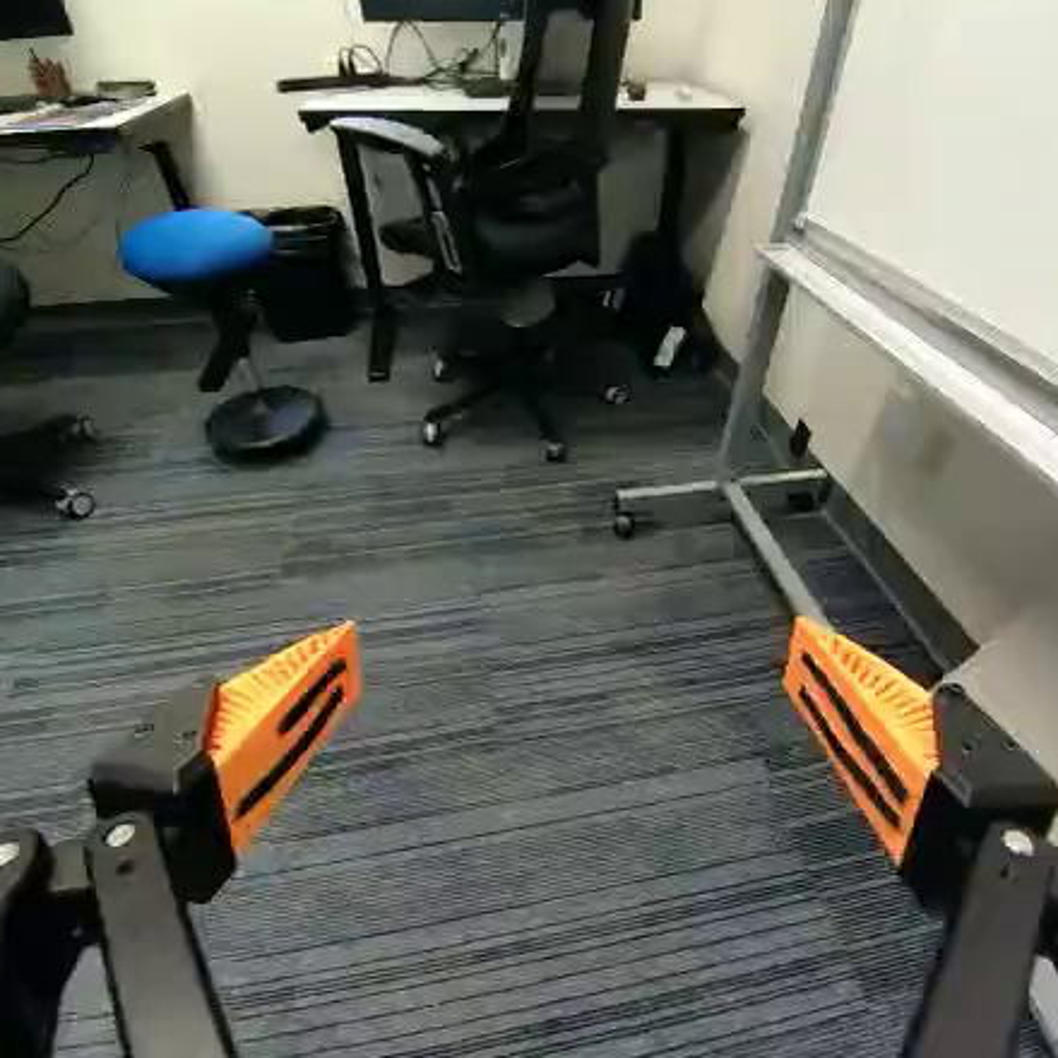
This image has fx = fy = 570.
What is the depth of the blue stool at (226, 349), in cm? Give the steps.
Real size ≈ 59.8 cm
Opposite edges: (185, 213), (260, 457)
Size in pixels = √((260 − 185)² + (457 − 213)²) = 255 px
Distance from the camera = focal length × real size / size in pixels = 570 × 59.8 / 255 = 133.7 cm
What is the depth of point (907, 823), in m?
0.119
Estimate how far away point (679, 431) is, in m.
1.752
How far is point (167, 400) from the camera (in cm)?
186.1
